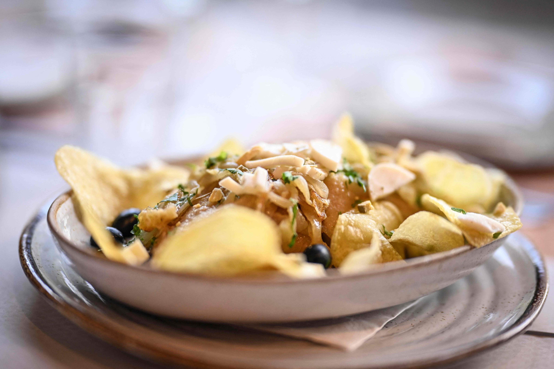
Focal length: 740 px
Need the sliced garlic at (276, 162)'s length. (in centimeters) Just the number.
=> 3.1
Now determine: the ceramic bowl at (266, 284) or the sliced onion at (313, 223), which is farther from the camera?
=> sliced onion
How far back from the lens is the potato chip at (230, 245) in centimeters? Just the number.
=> 30.0
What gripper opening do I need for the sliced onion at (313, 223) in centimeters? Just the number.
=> 0.6
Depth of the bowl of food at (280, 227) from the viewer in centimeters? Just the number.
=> 35.7
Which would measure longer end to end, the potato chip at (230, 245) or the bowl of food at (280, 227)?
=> bowl of food
